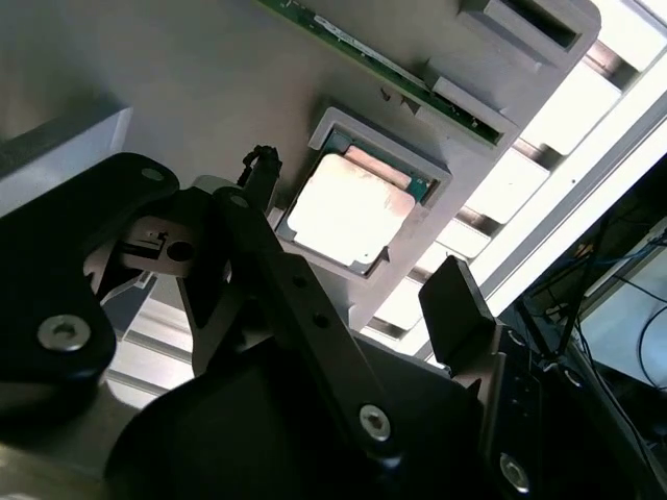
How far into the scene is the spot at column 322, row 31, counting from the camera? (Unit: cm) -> About 13.2 cm.
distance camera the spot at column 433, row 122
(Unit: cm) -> About 14.3 cm.
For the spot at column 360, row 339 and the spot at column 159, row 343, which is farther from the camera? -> The spot at column 159, row 343.
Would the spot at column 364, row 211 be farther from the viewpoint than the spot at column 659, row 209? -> No.
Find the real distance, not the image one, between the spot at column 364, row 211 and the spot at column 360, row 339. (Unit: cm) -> About 8.7 cm.
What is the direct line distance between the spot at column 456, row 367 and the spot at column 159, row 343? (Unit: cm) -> About 18.7 cm.
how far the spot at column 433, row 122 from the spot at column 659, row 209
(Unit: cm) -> About 119.0 cm.
